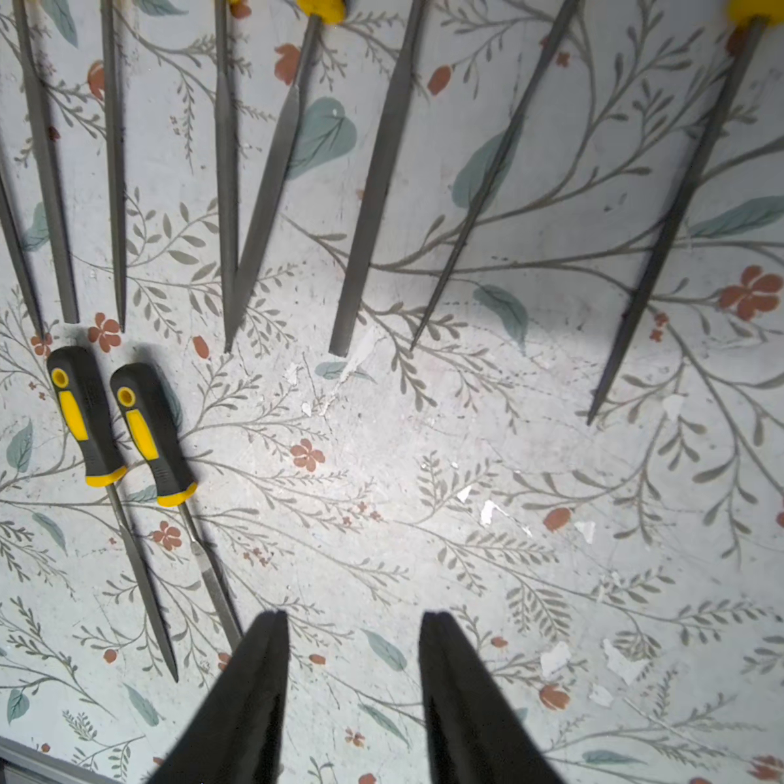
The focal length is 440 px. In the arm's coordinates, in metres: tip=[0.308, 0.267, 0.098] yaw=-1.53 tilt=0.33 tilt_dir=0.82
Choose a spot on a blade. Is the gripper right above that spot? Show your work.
Blade: pixel (287, 123)
Where the gripper would land: (412, 466)
Gap right in the image ≈ -0.048 m
Gap up in the image ≈ 0.120 m
Image right, in the arm's axes = (cos(yaw), sin(yaw)) = (cos(-1.53), sin(-1.53)) = (0.041, -0.999)
Image up, in the arm's axes = (-sin(yaw), cos(yaw)) = (0.999, 0.041)
Move = gap right * image right + gap up * image up = -0.048 * (0.041, -0.999) + 0.120 * (0.999, 0.041) = (0.118, 0.053) m
Target = tip + move = (0.308, 0.267) + (0.118, 0.053) = (0.426, 0.320) m
Distance to move = sqrt(0.118^2 + 0.053^2) = 0.129 m
Lined up (within 0.02 m)? 0.129 >= 0.02, so no
